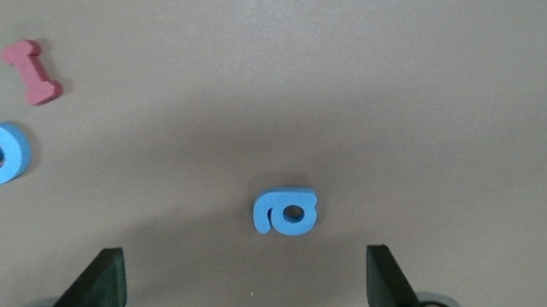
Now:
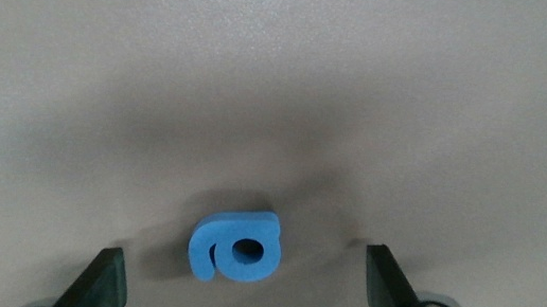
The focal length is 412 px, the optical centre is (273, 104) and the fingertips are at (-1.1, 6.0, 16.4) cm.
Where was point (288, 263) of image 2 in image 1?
[322, 223]
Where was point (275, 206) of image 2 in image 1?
[313, 184]
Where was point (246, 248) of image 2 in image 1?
[293, 211]
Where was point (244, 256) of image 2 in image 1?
[291, 217]
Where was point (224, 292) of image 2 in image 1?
[275, 242]
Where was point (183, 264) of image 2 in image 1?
[250, 221]
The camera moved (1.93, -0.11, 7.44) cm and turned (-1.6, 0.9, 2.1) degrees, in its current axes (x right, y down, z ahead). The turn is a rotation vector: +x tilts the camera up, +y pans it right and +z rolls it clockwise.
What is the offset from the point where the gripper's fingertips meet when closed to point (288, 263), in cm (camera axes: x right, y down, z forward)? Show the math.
Same point in image 1: (322, 223)
Lens distortion: small
Corrected for the turn = (322, 223) rotated by (1.6, -0.9, -2.1) degrees = (319, 209)
Shift in y = 209 − 263 = -54 px
Pixels from centre = 209 − 104 = 105 px
Depth = (focal length × move down − pixels from centre × move ahead) / shift = (412 × (-0.11) − 105 × 7.44) / (-54) = (-45.32 − 781.2) / (-54) = -826.52 / (-54) = 15.3 cm
Right of the camera = (x − centre x) × depth / focal length = (288 − 273) × 15.3 / 412 = 0.6 cm
Down from the camera = (y − centre y) × depth / focal length = (263 − 104) × 15.3 / 412 = 5.9 cm
Offset = (right, down, depth) − fingertips = (0.6, 5.9, 15.3) − (-1.1, 6.0, 16.4) = (1.7, -0.1, -1.1) cm
If I closed now, would that point be between the fingertips? yes
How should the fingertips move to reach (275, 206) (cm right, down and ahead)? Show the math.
Same point in image 1: (313, 184)
Lens distortion: small
Corrected for the turn = (313, 184) rotated by (1.6, -0.9, -2.1) degrees = (309, 171)
Shift in y = 171 − 206 = -35 px
Pixels from centre = 171 − 104 = 67 px
Depth = (focal length × move down − pixels from centre × move ahead) / shift = (412 × (-0.11) − 67 × 7.44) / (-35) = (-45.32 − 498.48) / (-35) = -543.8 / (-35) = 15.5 cm
Right of the camera = (x − centre x) × depth / focal length = (275 − 273) × 15.5 / 412 = 0.1 cm
Down from the camera = (y − centre y) × depth / focal length = (206 − 104) × 15.5 / 412 = 3.8 cm
Offset = (right, down, depth) − fingertips = (0.1, 3.8, 15.5) − (-1.1, 6.0, 16.4) = (1.2, -2.2, -0.9) cm
If I closed now, would that point be between the fingertips? no
